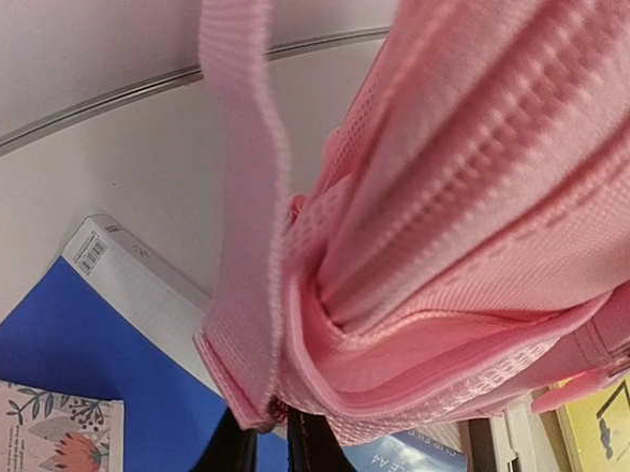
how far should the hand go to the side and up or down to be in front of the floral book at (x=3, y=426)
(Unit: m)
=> 0.165 m to the left, then 0.096 m down
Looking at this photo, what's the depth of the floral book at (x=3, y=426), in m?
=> 0.149 m
